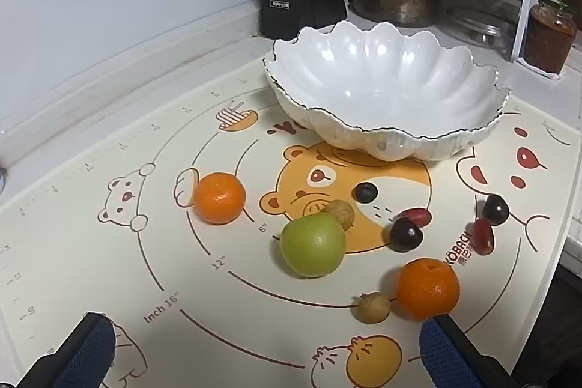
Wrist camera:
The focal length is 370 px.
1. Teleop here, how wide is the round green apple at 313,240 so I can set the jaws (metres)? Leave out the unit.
0.047
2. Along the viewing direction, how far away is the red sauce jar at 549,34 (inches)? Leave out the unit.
18.4
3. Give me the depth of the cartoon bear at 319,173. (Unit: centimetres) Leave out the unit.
36.4
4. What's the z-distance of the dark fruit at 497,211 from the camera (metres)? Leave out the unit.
0.289
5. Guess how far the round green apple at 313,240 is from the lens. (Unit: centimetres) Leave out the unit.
25.9
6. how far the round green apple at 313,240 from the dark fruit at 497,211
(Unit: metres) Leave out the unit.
0.180
